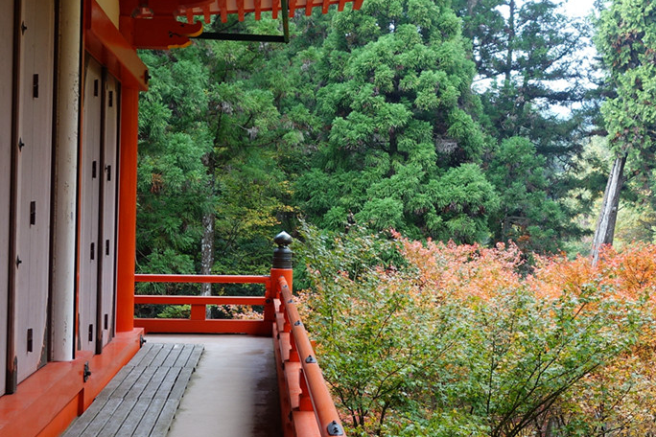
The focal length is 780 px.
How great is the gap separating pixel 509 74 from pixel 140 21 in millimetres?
18842

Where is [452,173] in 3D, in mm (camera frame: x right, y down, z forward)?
(2726, -978, 16848)

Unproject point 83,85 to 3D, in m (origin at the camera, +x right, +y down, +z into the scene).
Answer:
(-1.35, -0.74, 4.40)

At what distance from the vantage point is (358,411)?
6.70m

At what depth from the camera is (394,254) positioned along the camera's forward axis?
45.5 feet

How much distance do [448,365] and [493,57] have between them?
17.5 m

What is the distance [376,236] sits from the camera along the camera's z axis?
9571 mm

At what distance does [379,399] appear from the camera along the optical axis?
6.61 m

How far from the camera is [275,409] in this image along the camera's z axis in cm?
442

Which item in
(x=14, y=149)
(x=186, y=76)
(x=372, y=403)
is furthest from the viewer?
(x=186, y=76)

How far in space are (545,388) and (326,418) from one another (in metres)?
5.53

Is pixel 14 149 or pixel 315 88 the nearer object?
pixel 14 149

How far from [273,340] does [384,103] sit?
11251 millimetres

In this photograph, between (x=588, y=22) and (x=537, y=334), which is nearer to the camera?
(x=537, y=334)

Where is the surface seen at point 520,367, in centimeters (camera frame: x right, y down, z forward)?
(176, 136, 701)

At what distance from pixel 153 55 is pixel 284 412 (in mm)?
11869

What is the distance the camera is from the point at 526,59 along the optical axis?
2259 centimetres

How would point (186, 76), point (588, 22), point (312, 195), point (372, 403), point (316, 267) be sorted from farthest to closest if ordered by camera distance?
1. point (588, 22)
2. point (312, 195)
3. point (186, 76)
4. point (316, 267)
5. point (372, 403)

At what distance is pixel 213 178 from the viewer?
15237mm

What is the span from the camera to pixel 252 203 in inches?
615

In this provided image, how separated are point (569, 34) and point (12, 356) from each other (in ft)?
73.7

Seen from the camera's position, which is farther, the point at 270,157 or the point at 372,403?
the point at 270,157

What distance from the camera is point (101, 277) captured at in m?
4.94
